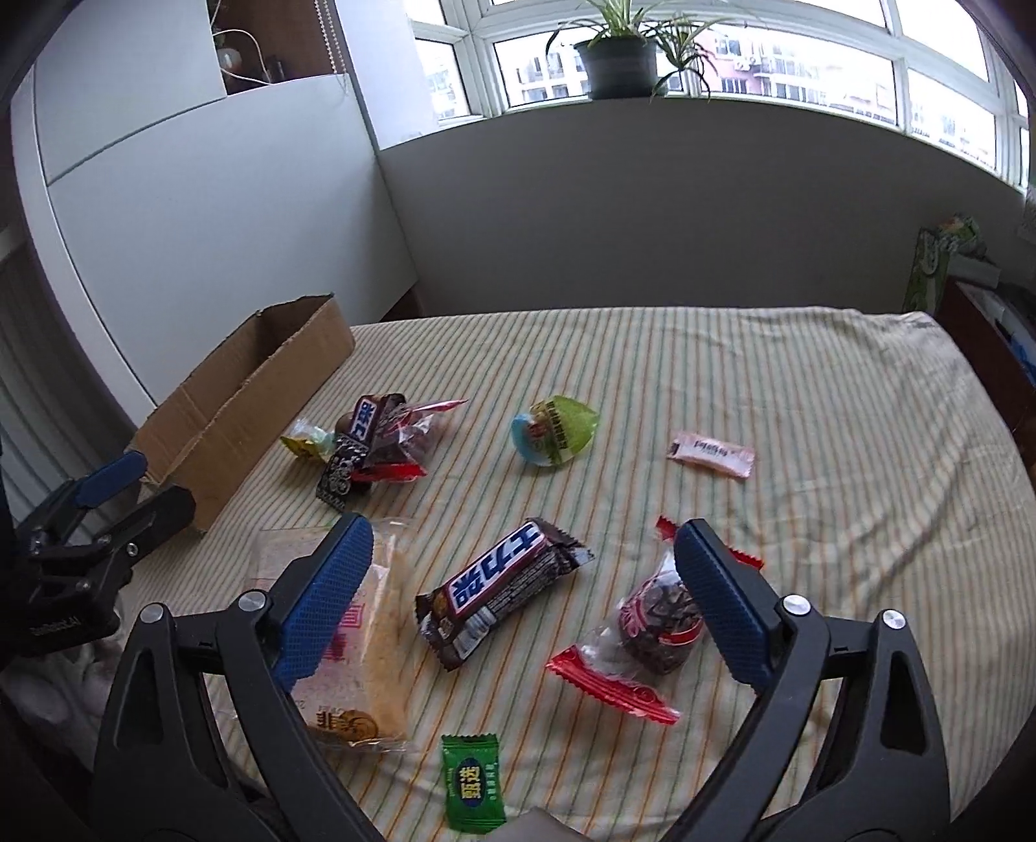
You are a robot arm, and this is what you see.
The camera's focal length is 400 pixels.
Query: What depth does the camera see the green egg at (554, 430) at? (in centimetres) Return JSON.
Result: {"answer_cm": 22.8}
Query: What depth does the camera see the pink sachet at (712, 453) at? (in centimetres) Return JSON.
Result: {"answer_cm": 20.3}
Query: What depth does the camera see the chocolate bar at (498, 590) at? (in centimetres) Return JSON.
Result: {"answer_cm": 15.9}
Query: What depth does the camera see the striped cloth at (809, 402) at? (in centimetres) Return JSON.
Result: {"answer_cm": 21.2}
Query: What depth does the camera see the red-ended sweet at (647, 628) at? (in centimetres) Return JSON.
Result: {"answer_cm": 12.3}
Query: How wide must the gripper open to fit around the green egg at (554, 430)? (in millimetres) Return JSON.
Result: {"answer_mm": 51}
